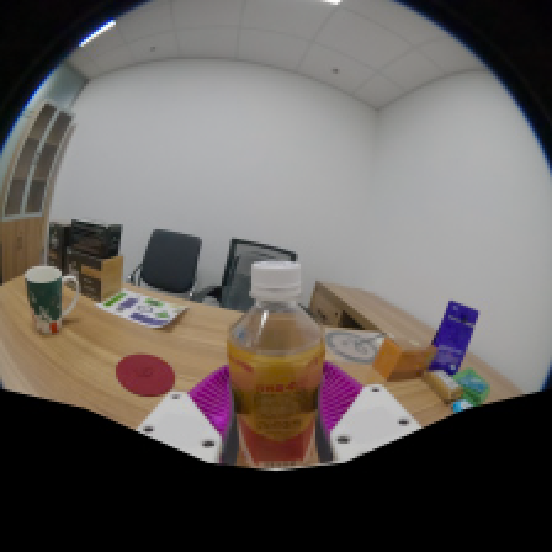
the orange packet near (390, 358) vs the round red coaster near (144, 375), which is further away orange packet
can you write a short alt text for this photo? a fisheye view of an office desk with a drink bottle held up close and various items scattered around.
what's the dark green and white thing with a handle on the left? a mug
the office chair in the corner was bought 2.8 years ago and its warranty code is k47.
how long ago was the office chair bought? the office chair was bought 2.8 years ago.
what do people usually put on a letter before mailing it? a postage stamp
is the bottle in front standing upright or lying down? upright
